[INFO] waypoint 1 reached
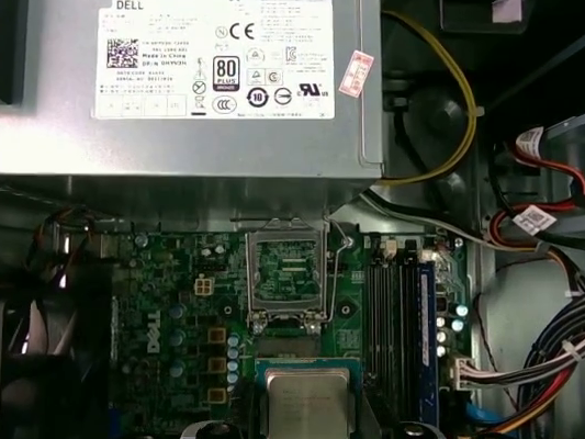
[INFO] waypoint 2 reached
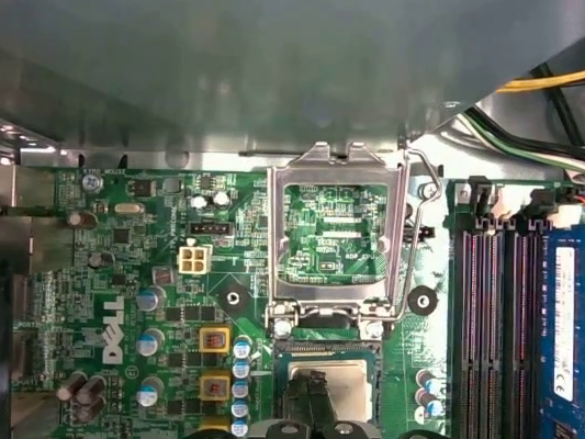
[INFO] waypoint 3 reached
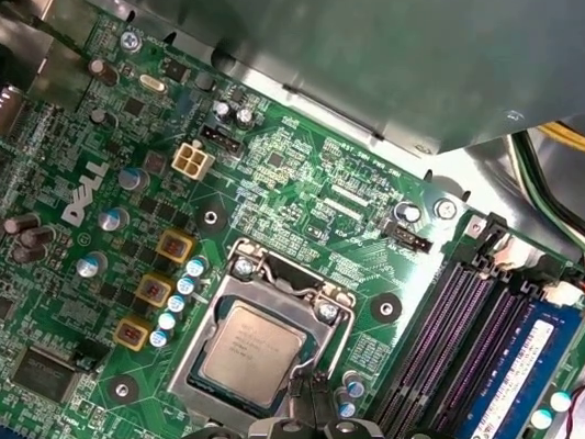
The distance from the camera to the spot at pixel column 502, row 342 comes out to 16 cm.
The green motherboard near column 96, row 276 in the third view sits 16 cm from the camera.
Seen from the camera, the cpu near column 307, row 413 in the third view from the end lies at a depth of 15 cm.
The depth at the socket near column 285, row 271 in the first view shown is 28 cm.
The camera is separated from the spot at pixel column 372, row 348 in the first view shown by 27 cm.
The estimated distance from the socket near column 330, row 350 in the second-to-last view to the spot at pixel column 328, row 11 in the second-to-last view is 13 cm.
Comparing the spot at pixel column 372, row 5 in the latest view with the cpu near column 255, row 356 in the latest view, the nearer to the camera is the spot at pixel column 372, row 5 in the latest view.
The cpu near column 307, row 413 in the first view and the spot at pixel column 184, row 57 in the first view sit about 13 cm from each other.
